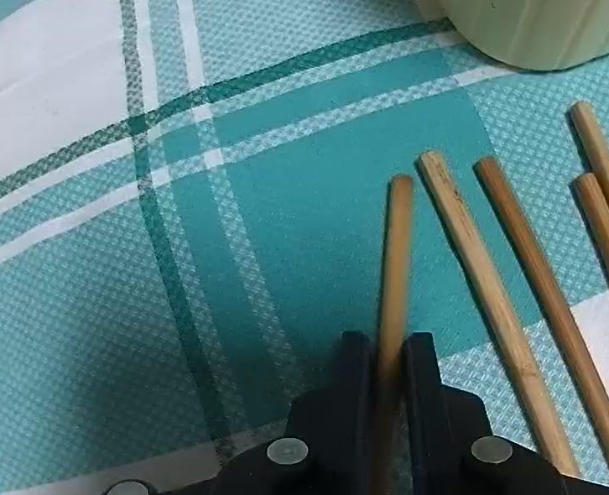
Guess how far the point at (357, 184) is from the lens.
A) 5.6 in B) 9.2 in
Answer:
A) 5.6 in
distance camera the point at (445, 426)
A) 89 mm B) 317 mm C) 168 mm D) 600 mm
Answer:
A) 89 mm
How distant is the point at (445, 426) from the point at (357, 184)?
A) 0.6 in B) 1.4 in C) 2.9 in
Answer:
C) 2.9 in
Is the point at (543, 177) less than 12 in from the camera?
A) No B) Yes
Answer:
B) Yes
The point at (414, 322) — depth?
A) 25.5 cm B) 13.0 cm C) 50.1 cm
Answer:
B) 13.0 cm
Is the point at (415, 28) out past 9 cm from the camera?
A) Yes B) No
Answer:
A) Yes
